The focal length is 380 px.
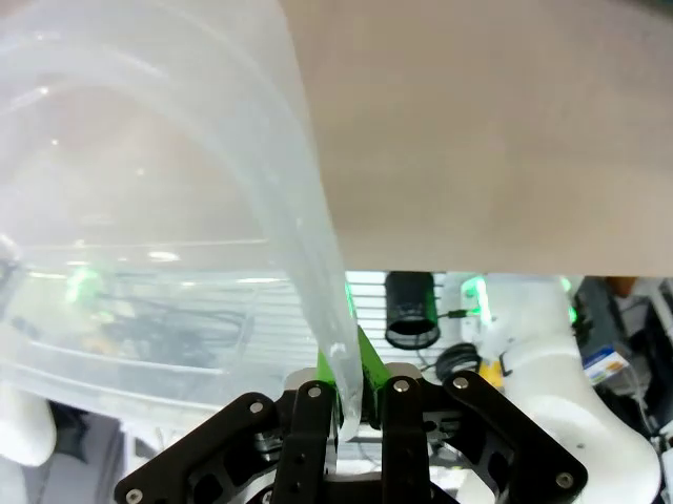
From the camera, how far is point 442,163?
28.7 cm

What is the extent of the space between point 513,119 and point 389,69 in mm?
101

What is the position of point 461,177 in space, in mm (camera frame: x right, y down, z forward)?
(100, -66, 294)

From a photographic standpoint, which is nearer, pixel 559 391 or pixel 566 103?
pixel 566 103

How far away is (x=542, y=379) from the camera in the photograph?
1.271 feet

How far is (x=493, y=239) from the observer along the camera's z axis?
336 mm

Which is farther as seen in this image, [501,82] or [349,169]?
[349,169]

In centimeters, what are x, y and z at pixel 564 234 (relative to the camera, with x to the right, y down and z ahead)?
(21.9, -2.4, 32.3)

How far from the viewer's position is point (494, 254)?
347 millimetres

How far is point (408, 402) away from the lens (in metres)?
0.100

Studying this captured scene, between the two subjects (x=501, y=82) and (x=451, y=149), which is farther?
(x=451, y=149)

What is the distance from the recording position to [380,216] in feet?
1.079

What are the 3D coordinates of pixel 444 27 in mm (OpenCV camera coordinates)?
(71, -155, 215)

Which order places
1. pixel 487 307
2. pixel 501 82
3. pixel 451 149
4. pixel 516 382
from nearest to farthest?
pixel 501 82 → pixel 451 149 → pixel 516 382 → pixel 487 307

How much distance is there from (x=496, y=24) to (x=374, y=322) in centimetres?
52.2

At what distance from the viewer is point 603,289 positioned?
145.7 centimetres

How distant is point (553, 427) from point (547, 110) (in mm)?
338

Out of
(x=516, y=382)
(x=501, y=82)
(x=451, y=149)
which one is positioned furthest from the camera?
(x=516, y=382)

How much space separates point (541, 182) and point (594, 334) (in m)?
1.390

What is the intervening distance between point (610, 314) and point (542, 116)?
1.554 m

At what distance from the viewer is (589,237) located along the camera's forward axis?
0.322 metres

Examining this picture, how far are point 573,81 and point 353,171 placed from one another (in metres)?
0.191

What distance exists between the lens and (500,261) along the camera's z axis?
0.354 metres
